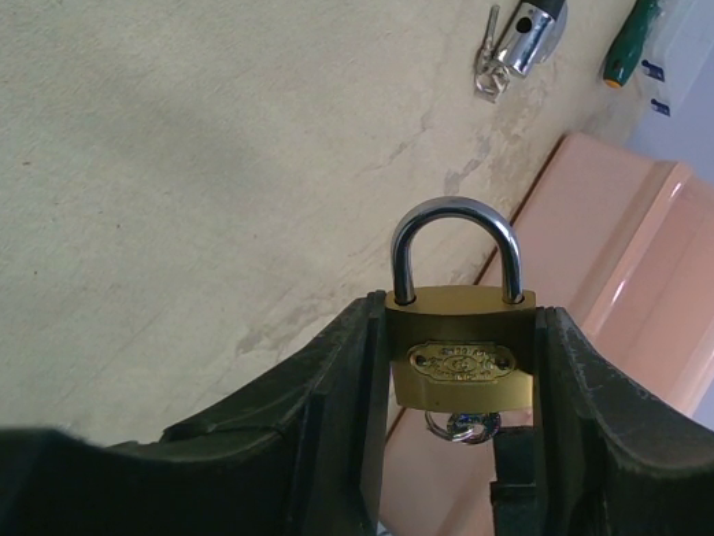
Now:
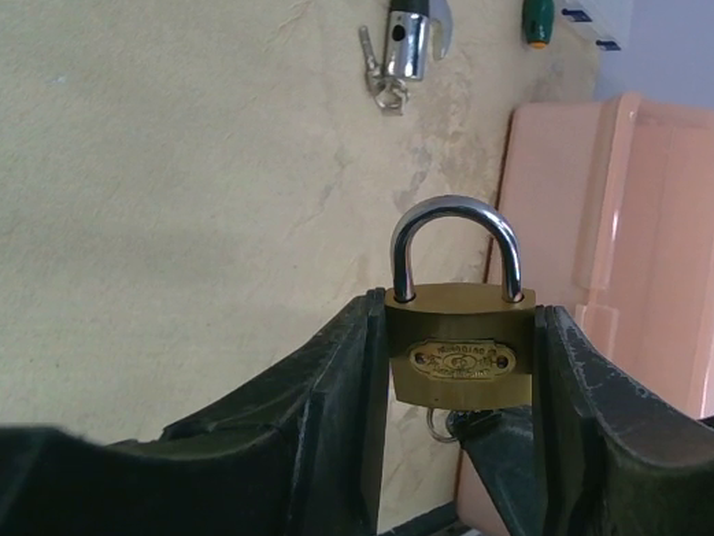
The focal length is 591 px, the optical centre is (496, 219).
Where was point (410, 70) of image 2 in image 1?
[518, 64]
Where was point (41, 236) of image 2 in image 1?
[164, 91]
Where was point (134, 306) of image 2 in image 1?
[206, 193]
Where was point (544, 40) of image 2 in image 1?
[620, 81]
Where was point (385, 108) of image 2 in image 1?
[480, 90]
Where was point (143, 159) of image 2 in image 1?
[278, 52]
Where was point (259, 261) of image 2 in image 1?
[321, 191]
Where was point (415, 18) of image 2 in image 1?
[545, 18]
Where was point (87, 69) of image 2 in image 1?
out of view
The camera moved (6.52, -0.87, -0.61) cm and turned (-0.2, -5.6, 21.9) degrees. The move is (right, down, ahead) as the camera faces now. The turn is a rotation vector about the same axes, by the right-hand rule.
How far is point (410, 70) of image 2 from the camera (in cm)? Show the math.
Same point in image 1: (518, 64)
Lens distortion: small
With the camera's turn undone = (518, 64) rotated by (0.2, 5.6, -21.9) degrees = (515, 53)
Disparity in x = 515 - 410 = 105 px
Pixels from centre = 515 - 496 = 19 px
Depth = (focal length * move right - pixels from centre * move ahead) / disparity = (591 * 6.52 - 19 * (-0.61)) / 105 = (3853.32 - (-11.59)) / 105 = 3864.91 / 105 = 36.8 cm
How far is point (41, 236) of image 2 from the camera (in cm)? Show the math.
Same point in image 1: (164, 91)
Lens distortion: small
With the camera's turn undone = (164, 91) rotated by (0.2, 5.6, -21.9) degrees = (213, 211)
Disparity in x = 213 - 41 = 172 px
Pixels from centre = 213 - 496 = -283 px
Depth = (focal length * move right - pixels from centre * move ahead) / disparity = (591 * 6.52 - (-283) * (-0.61)) / 172 = (3853.32 - 172.63) / 172 = 3680.69 / 172 = 21.4 cm
